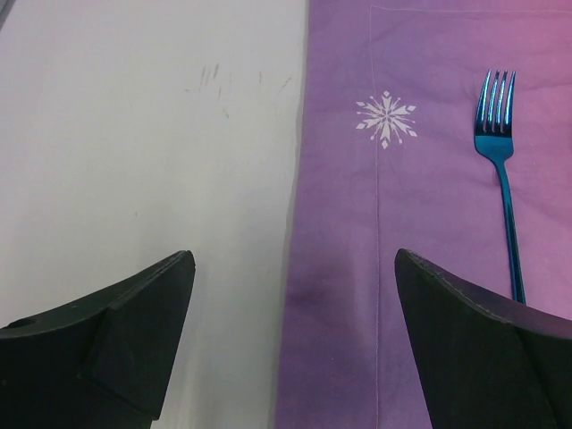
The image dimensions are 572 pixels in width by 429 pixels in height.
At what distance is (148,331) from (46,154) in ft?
0.573

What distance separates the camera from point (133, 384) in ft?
0.314

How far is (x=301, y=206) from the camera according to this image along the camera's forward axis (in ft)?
0.662

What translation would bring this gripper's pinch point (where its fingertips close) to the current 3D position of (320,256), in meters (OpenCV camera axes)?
(0.015, 0.004, 0.041)

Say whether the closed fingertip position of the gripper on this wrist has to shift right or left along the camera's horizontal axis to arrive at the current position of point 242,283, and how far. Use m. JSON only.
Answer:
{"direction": "left", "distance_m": 0.026}

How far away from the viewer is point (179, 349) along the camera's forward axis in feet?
0.565

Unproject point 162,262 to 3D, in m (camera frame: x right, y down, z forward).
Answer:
(-0.047, 0.017, 0.127)

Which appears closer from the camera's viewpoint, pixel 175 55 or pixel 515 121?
pixel 515 121

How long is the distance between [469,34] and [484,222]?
15.6 cm

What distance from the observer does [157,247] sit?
19.4 centimetres

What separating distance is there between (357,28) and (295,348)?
0.758 feet

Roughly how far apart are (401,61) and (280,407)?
0.234 metres

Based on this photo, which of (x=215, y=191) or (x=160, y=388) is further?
(x=215, y=191)

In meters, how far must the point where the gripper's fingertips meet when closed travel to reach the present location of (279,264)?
0.041

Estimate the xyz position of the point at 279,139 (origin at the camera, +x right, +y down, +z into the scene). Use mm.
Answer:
(-7, -48, 222)

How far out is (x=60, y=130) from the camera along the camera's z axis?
0.225 metres

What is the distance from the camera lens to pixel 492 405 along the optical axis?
0.251ft

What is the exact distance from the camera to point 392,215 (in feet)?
0.654

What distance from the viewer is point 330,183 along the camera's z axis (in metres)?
0.208

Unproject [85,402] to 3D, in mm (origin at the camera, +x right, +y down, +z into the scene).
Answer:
(-44, 41, 75)

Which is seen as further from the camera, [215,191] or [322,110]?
[322,110]

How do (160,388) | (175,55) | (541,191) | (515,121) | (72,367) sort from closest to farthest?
(72,367), (160,388), (541,191), (515,121), (175,55)

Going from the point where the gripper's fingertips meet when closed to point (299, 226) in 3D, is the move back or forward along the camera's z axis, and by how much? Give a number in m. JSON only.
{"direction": "forward", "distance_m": 0.048}

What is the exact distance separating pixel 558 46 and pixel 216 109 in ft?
0.832

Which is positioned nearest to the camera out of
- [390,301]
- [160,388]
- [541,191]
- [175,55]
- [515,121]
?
[160,388]

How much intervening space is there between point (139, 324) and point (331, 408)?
0.344 feet

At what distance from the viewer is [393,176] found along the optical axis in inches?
8.24
